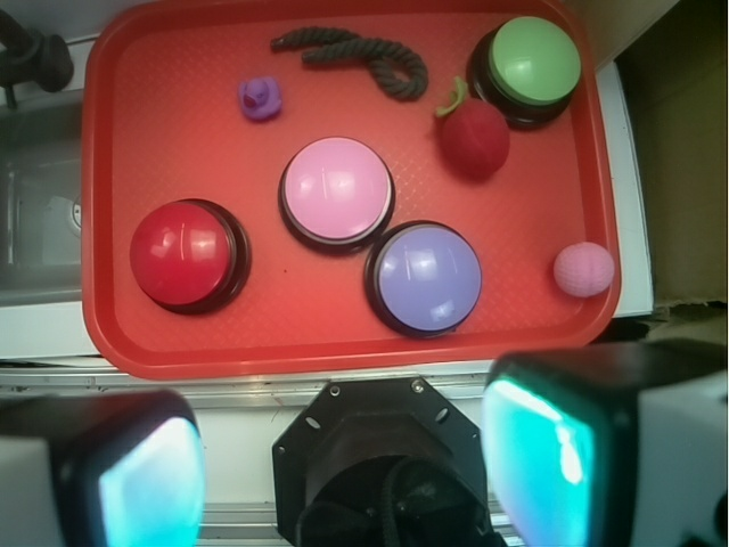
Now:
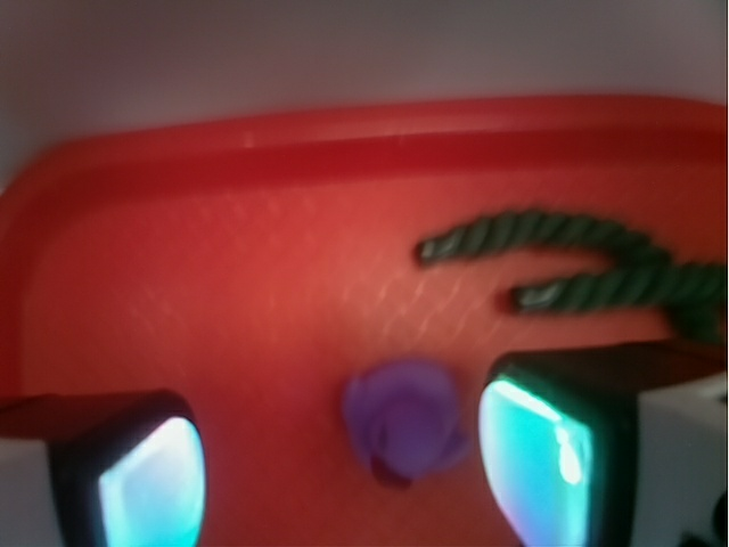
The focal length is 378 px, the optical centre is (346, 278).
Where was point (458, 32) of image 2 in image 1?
out of view
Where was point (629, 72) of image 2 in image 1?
out of view
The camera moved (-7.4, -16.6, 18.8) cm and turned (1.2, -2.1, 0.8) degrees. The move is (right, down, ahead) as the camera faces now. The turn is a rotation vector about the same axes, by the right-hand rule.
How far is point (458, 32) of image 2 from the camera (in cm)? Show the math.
Same point in image 1: out of view, so can't triangulate
Depth by eye ≈ 10.1 cm
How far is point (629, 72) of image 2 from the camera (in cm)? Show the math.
Same point in image 1: out of view, so can't triangulate
Depth by eye ≈ 11.2 cm
